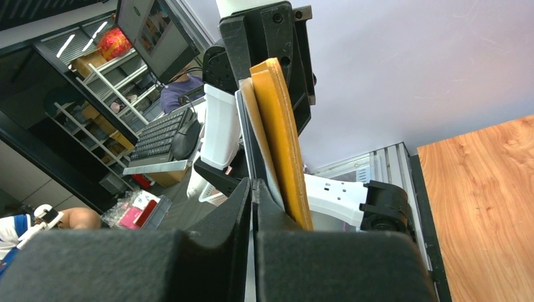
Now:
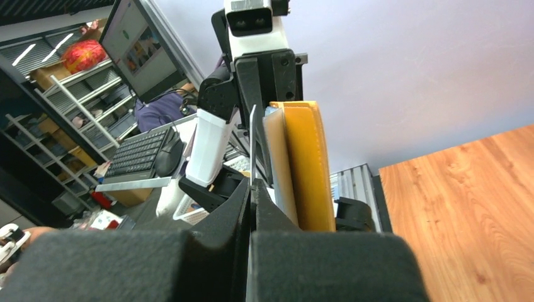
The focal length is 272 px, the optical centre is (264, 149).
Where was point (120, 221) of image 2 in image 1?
[158, 200]
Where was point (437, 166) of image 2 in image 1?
[490, 143]
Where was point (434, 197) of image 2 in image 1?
[485, 180]
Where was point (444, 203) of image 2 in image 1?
[498, 187]
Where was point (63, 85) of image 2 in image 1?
[100, 72]
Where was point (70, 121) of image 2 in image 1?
[109, 107]
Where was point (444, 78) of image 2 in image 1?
[504, 36]
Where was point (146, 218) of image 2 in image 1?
[181, 198]
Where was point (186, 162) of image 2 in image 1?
[201, 143]
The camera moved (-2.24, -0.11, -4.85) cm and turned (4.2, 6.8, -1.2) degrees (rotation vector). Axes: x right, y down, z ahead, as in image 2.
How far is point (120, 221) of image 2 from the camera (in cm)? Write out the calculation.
In image 1: (158, 200)
Lens distortion: small
With the camera's turn undone = (158, 200) rotated by (-4.2, -6.8, 1.2) degrees = (115, 222)
Parallax in x = 115 − 120 = -5 px, too small to triangulate
Estimated depth ≈ 340.2 cm
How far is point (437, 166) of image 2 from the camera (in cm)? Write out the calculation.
In image 1: (490, 143)
Lens distortion: small
With the camera's turn undone = (490, 143) rotated by (-4.2, -6.8, 1.2) degrees = (440, 167)
Parallax in x = 440 − 437 = 3 px, too small to triangulate
Estimated depth ≈ 66.0 cm
